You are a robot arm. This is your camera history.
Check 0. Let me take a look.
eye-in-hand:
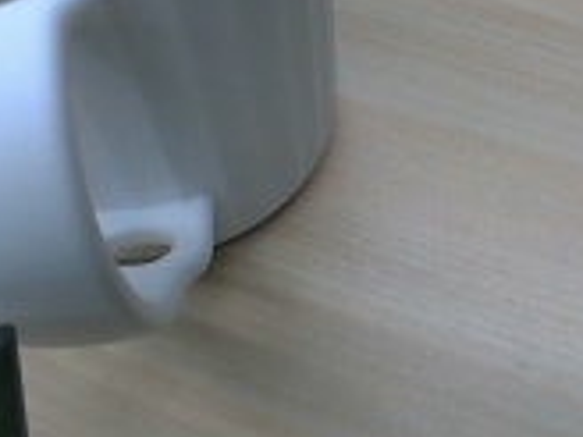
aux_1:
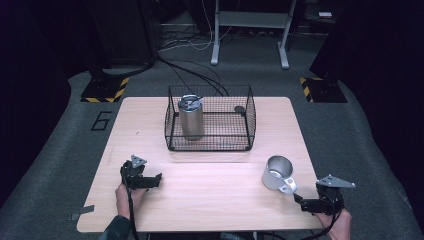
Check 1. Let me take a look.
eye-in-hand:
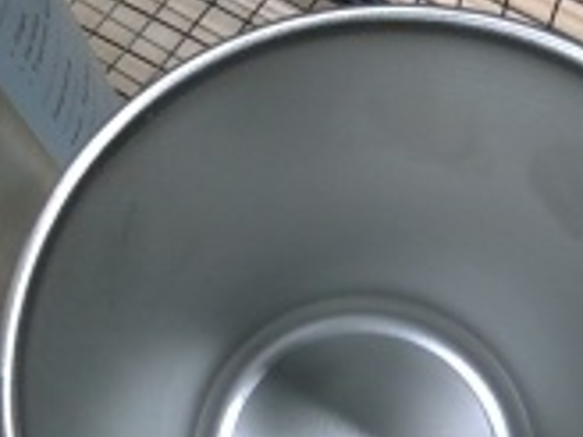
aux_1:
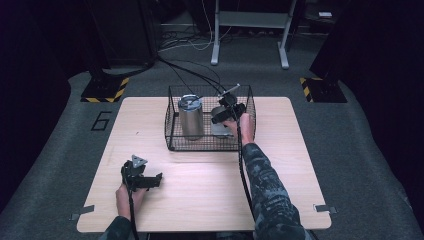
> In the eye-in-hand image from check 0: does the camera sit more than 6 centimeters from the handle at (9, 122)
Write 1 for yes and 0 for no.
1
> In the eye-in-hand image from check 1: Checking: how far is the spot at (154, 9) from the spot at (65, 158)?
~10.7 centimeters
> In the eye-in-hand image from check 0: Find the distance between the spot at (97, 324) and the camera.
~10.2 centimeters
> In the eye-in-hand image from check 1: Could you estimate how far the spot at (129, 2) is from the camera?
~24.3 centimeters
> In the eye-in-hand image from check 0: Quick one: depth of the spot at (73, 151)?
~8.4 centimeters
